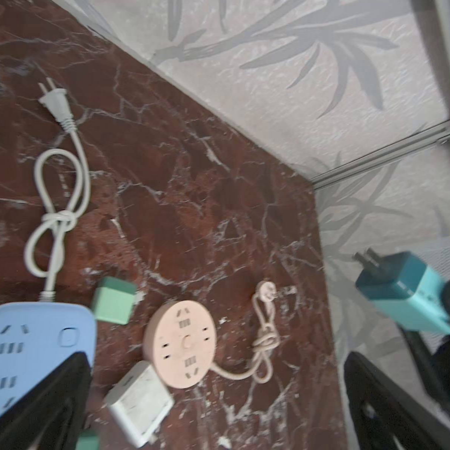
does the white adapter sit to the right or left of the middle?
Left
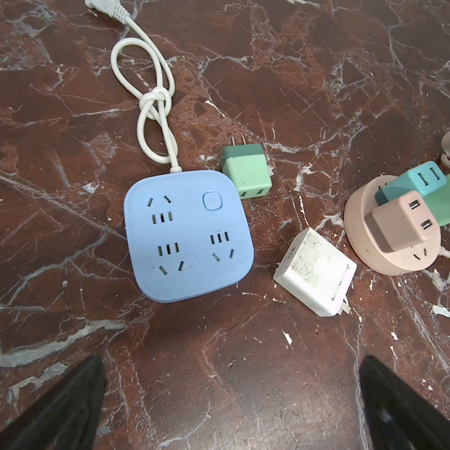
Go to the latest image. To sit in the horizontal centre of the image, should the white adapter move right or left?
Left
